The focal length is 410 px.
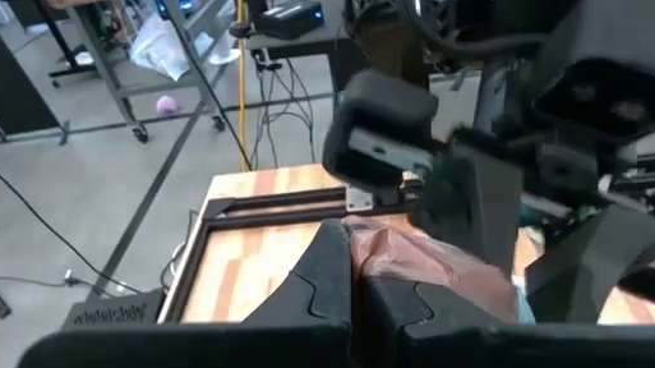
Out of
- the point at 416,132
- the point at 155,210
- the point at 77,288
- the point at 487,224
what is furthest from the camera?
the point at 155,210

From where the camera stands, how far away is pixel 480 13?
0.818 ft

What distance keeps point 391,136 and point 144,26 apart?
2.881 metres

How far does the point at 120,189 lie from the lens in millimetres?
2409

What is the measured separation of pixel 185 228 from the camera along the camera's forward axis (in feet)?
6.734

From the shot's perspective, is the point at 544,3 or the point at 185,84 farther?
the point at 185,84

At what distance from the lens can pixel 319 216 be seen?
81.4 cm

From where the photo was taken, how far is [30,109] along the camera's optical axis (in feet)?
9.884

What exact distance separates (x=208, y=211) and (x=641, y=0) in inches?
31.89

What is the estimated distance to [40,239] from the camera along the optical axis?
2.164 m

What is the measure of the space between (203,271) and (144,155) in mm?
2179

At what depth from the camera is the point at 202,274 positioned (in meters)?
0.758

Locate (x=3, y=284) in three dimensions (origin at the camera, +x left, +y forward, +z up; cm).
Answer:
(157.2, 194.6, -48.7)

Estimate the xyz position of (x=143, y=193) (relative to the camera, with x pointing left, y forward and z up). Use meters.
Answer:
(1.060, 2.344, -0.055)

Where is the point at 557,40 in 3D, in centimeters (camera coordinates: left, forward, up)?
(-9.2, 16.7, 5.8)

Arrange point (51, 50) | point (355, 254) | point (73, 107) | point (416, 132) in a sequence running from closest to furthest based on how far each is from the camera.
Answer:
point (355, 254), point (416, 132), point (73, 107), point (51, 50)

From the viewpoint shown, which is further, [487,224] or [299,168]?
[299,168]

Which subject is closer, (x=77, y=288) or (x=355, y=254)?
(x=355, y=254)

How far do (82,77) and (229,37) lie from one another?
6.064 ft

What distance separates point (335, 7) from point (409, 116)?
0.959 meters

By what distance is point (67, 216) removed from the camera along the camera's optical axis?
229.1 cm

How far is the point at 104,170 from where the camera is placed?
2611mm

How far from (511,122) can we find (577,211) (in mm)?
49
